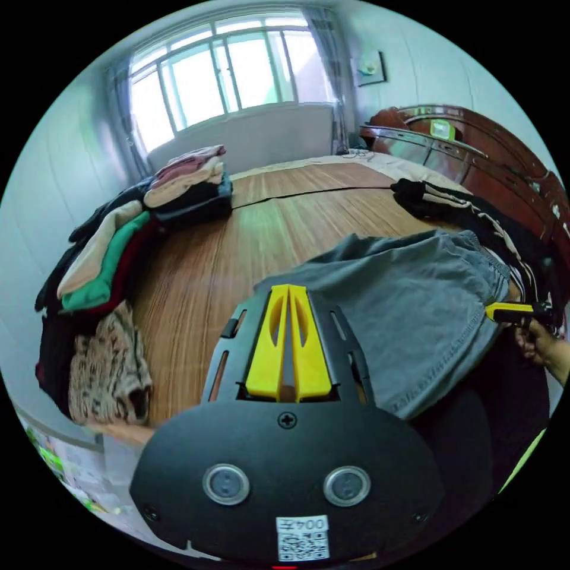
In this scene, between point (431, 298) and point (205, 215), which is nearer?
point (431, 298)

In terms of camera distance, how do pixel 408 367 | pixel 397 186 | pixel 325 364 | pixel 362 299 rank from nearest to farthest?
pixel 325 364
pixel 408 367
pixel 362 299
pixel 397 186

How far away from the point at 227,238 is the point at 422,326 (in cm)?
56.3

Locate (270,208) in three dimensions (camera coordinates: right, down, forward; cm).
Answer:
(-6.7, -33.0, 61.8)

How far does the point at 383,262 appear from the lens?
0.991 ft

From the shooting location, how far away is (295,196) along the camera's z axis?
662 millimetres

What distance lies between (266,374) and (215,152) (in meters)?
0.876

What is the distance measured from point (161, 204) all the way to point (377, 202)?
0.870 meters

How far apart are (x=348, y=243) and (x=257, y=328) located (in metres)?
0.303

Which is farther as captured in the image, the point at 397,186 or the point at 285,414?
the point at 397,186

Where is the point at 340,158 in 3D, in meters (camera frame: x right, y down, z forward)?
(0.479, -1.188, 1.185)

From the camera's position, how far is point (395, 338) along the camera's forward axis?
0.728 ft

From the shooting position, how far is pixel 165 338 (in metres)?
0.303

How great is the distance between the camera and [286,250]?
42.6cm

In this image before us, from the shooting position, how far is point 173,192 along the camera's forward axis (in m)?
0.489

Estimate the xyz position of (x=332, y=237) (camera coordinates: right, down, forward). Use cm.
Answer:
(12.4, -14.8, 43.8)

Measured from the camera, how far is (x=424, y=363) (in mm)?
182

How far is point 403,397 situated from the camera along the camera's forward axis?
0.536ft

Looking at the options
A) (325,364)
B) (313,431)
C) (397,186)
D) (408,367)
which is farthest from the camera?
(397,186)

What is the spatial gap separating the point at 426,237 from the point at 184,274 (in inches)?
26.42

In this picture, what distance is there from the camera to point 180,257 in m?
0.499

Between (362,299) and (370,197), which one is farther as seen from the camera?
(370,197)

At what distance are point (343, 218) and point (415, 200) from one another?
1.139ft
